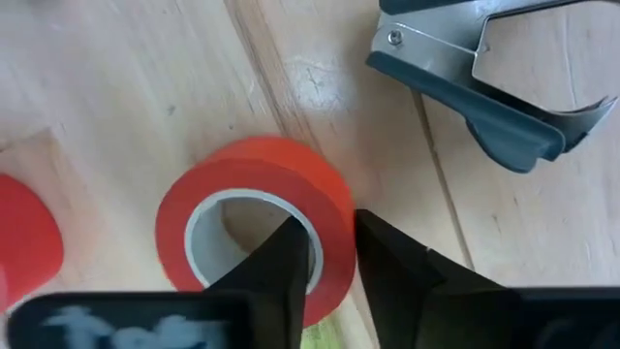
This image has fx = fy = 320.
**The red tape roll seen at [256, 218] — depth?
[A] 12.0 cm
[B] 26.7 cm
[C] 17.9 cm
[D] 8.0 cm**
[A]

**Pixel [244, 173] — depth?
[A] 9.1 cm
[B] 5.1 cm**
[A]

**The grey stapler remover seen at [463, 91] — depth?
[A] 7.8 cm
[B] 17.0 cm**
[A]

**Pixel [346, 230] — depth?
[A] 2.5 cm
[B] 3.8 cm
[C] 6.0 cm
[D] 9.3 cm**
[D]

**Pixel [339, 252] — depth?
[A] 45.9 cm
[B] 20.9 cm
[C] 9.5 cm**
[C]

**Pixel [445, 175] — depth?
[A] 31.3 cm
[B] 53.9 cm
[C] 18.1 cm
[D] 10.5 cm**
[D]

